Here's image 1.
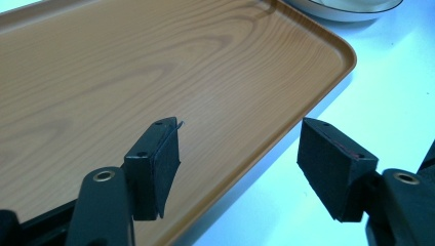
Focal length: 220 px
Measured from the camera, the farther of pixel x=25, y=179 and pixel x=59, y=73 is pixel x=59, y=73.
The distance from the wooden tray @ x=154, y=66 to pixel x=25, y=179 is 13 cm.
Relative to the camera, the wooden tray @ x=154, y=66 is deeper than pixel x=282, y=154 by 3 cm.
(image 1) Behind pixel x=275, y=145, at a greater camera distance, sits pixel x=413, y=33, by 12 cm.
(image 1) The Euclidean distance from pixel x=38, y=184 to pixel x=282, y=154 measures 18 cm.
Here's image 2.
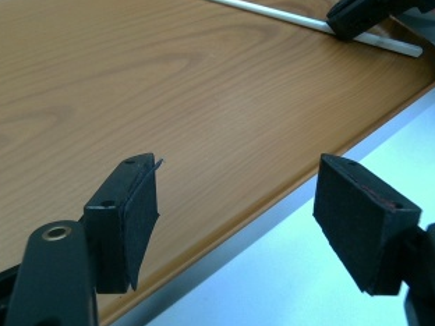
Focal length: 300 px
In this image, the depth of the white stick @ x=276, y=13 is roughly 26 cm.
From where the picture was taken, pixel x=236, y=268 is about 16 cm away.
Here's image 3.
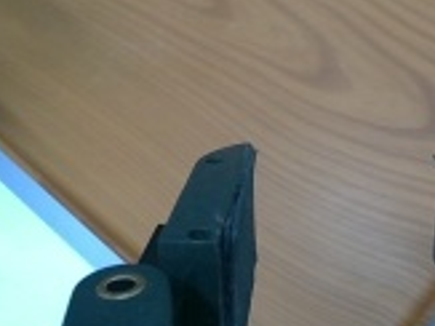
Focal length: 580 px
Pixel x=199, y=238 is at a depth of 8 cm.
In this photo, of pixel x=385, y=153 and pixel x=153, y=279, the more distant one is pixel x=385, y=153.
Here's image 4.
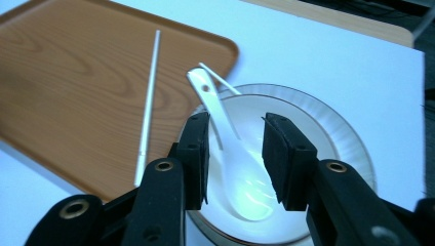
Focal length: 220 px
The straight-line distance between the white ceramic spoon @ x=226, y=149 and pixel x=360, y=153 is 13 cm.
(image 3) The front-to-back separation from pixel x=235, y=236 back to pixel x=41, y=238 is 15 cm.
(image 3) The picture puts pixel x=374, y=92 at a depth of 25 cm.
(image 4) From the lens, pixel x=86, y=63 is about 31 cm away.
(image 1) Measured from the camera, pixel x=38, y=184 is 15 cm away.
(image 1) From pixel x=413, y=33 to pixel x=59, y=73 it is 42 cm.
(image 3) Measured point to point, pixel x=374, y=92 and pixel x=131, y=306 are 20 cm apart.
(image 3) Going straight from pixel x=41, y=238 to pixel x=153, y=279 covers 17 cm.
